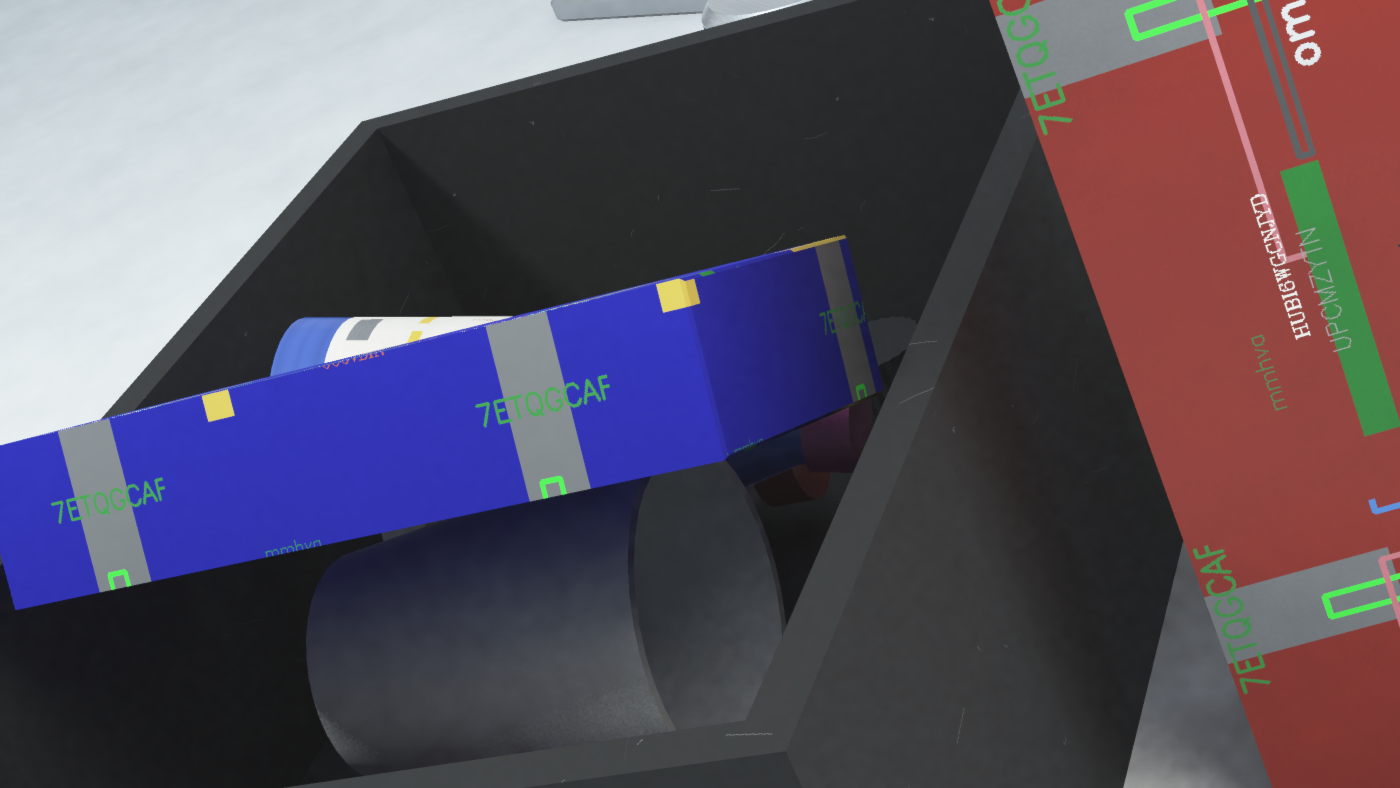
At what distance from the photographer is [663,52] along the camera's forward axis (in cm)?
82.1

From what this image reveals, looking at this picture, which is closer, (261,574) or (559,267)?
(261,574)

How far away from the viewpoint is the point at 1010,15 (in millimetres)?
507

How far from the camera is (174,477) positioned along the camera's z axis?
0.616m

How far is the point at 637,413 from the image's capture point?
56.5cm

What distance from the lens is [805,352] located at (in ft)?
1.987

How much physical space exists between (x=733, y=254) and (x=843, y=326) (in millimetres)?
226

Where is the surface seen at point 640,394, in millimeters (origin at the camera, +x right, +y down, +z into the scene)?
(-12, 0, 565)

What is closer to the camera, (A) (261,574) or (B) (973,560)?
(B) (973,560)

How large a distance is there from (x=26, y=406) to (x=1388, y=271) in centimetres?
73.9

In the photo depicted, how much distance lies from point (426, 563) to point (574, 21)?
68.5 cm

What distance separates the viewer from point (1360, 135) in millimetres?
512

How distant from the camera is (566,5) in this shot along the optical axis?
4.315 feet

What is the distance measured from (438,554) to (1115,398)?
0.565 feet

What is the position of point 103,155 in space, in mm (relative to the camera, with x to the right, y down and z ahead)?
(-316, -126, 1436)

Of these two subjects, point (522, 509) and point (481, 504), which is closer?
point (481, 504)

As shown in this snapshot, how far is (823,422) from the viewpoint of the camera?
2.301 feet

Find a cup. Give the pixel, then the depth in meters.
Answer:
(548, 624), 0.642 meters
